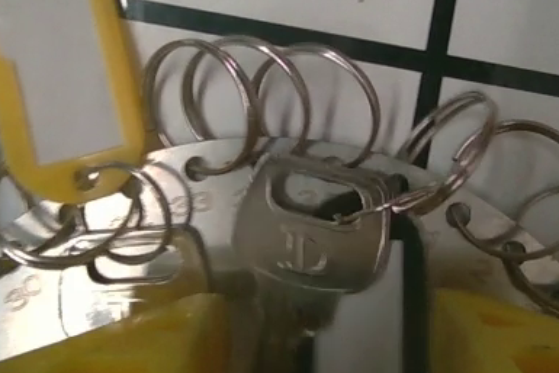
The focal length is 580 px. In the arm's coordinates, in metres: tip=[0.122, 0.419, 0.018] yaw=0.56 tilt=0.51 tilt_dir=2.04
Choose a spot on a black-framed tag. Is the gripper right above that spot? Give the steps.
Black-framed tag: at (363, 360)
Going straight down, the gripper lands at: (330, 322)
Offset right in the picture ≈ 0.005 m
Offset up in the picture ≈ -0.005 m
Picture right, in the arm's axes = (cos(yaw), sin(yaw)) = (cos(0.56), sin(0.56)) = (0.847, 0.531)
Picture up, in the arm's axes = (-sin(yaw), cos(yaw)) = (-0.531, 0.847)
Move = offset right × picture right + offset up × picture up = 0.005 × (0.847, 0.531) + (-0.005) × (-0.531, 0.847) = (0.007, -0.002) m
Target = tip + move = (0.122, 0.419) + (0.007, -0.002) = (0.129, 0.417) m
Distance to move = √(0.007² + (-0.002)²) = 0.007 m
Lined up (within 0.02 m)? 0.007 < 0.02, so yes
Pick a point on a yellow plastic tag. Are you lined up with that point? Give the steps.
Yellow plastic tag: at (51, 52)
Going straight down, the gripper lands at: (330, 322)
Offset right in the picture ≈ -0.047 m
Offset up in the picture ≈ 0.045 m
Picture right, in the arm's axes = (cos(yaw), sin(yaw)) = (cos(0.56), sin(0.56)) = (0.847, 0.531)
Picture up, in the arm's axes = (-sin(yaw), cos(yaw)) = (-0.531, 0.847)
Move = offset right × picture right + offset up × picture up = -0.047 × (0.847, 0.531) + 0.045 × (-0.531, 0.847) = (-0.064, 0.013) m
Target = tip + move = (0.122, 0.419) + (-0.064, 0.013) = (0.058, 0.432) m
Distance to move = √((-0.064)² + 0.013²) = 0.065 m
Lined up (within 0.02 m)? 0.065 ≥ 0.02, so no
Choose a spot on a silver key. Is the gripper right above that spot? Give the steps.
Silver key: at (311, 227)
Going straight down, the gripper lands at: (330, 322)
Offset right in the picture ≈ -0.003 m
Offset up in the picture ≈ 0.015 m
Picture right, in the arm's axes = (cos(yaw), sin(yaw)) = (cos(0.56), sin(0.56)) = (0.847, 0.531)
Picture up, in the arm's axes = (-sin(yaw), cos(yaw)) = (-0.531, 0.847)
Move = offset right × picture right + offset up × picture up = -0.003 × (0.847, 0.531) + 0.015 × (-0.531, 0.847) = (-0.011, 0.011) m
Target = tip + move = (0.122, 0.419) + (-0.011, 0.011) = (0.111, 0.430) m
Distance to move = √((-0.011)² + 0.011²) = 0.016 m
Lined up (within 0.02 m)? 0.016 < 0.02, so yes
